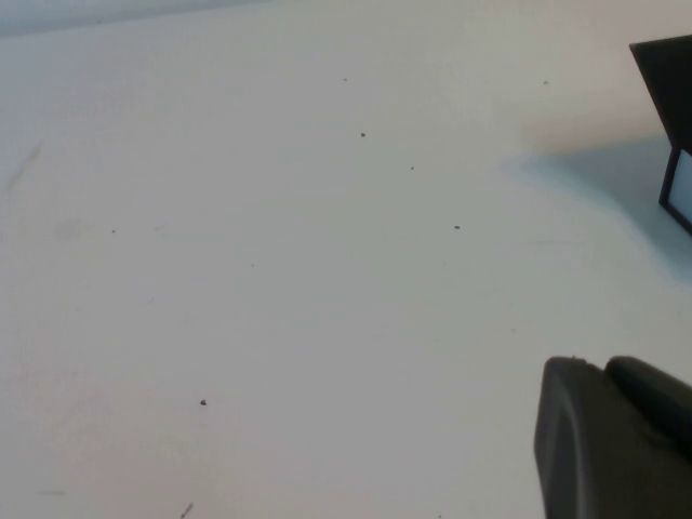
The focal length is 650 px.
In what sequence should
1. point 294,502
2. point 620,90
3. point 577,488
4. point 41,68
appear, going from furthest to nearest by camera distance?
point 41,68
point 620,90
point 294,502
point 577,488

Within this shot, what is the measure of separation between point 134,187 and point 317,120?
140mm

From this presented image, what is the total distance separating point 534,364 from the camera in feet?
0.94

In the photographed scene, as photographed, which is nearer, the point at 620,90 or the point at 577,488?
the point at 577,488

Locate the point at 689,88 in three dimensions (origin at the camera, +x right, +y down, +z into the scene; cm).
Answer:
(18.2, -9.4, 34.4)

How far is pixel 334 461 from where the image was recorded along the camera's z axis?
10.35 inches

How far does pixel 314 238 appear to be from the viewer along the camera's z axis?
37.7 cm

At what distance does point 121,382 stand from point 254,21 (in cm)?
46.8

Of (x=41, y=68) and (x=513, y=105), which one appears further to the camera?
(x=41, y=68)

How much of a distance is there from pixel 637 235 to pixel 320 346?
0.574 ft

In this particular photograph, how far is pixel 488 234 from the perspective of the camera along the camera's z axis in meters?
0.36

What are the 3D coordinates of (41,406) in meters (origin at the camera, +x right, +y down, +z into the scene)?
(-0.139, 0.064, 0.306)

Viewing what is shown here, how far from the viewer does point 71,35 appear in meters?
0.71

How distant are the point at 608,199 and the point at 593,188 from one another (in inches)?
0.49

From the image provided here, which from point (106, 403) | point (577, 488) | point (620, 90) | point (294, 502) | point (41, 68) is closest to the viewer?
point (577, 488)

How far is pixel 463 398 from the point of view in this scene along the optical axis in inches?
10.92

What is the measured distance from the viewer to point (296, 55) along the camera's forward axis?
1.916 feet

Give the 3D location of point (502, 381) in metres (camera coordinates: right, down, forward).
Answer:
(0.069, 0.049, 0.281)

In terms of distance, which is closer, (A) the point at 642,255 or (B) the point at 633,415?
(B) the point at 633,415

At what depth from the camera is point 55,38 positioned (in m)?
0.71

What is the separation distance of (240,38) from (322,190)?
0.29 meters

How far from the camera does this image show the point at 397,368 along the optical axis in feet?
0.97

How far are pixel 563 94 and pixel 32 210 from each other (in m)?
0.37
